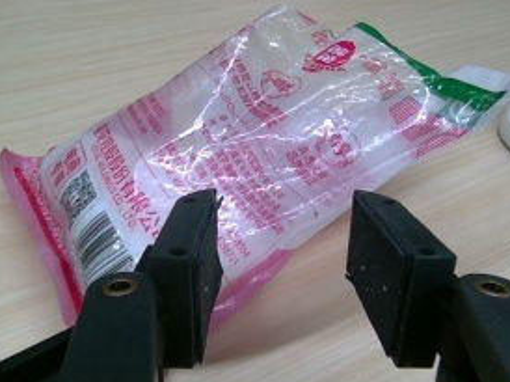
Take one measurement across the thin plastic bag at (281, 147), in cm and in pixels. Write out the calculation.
Physical size ≈ 20.2 cm
Opposite edges: (48, 269), (431, 69)
Size in pixels = √((431 − 48)² + (269 − 69)²) = 432 px
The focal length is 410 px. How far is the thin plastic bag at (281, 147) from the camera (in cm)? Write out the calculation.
Depth = focal length × physical size / size in pixels = 410 × 20.2 / 432 = 19.2 cm
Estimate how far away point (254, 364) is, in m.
0.17
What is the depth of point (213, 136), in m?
0.17
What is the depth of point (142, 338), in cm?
6.2
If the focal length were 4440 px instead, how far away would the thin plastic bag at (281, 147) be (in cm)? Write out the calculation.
Depth = focal length × physical size / size in pixels = 4440 × 20.2 / 432 = 207.6 cm
